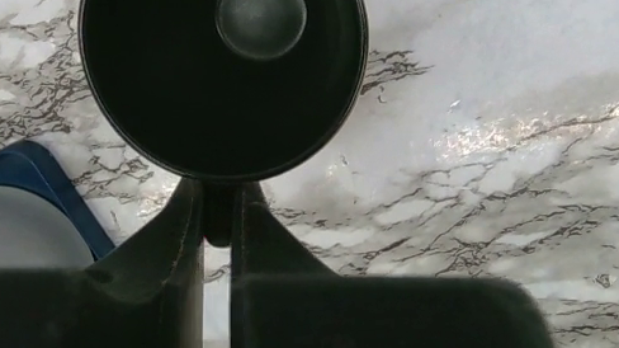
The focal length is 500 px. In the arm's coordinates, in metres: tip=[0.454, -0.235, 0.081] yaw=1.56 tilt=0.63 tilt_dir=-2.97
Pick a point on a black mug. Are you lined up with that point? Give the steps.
Black mug: pixel (223, 33)
Where the gripper would land if it went straight down: (250, 129)
Gap right in the image ≈ -0.005 m
Gap up in the image ≈ 0.042 m
Image right, in the arm's axes = (cos(yaw), sin(yaw)) = (cos(1.56), sin(1.56)) = (0.011, 1.000)
Image up, in the arm's axes = (-sin(yaw), cos(yaw)) = (-1.000, 0.011)
Move = gap right × image right + gap up × image up = -0.005 × (0.011, 1.000) + 0.042 × (-1.000, 0.011) = (-0.042, -0.005) m
Goal = tip + move = (0.454, -0.235) + (-0.042, -0.005) = (0.412, -0.240) m
Distance to move = √((-0.042)² + (-0.005)²) = 0.042 m
Lined up (within 0.02 m)? 0.042 ≥ 0.02, so no
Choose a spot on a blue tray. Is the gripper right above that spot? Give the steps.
Blue tray: pixel (20, 177)
Where the gripper would land if it went straight down: (250, 129)
Gap right in the image ≈ -0.107 m
Gap up in the image ≈ -0.026 m
Image right, in the arm's axes = (cos(yaw), sin(yaw)) = (cos(1.56), sin(1.56)) = (0.011, 1.000)
Image up, in the arm's axes = (-sin(yaw), cos(yaw)) = (-1.000, 0.011)
Move = gap right × image right + gap up × image up = -0.107 × (0.011, 1.000) + (-0.026) × (-1.000, 0.011) = (0.025, -0.107) m
Goal = tip + move = (0.454, -0.235) + (0.025, -0.107) = (0.479, -0.342) m
Distance to move = √(0.025² + (-0.107)²) = 0.110 m
Lined up (within 0.02 m)? 0.110 ≥ 0.02, so no
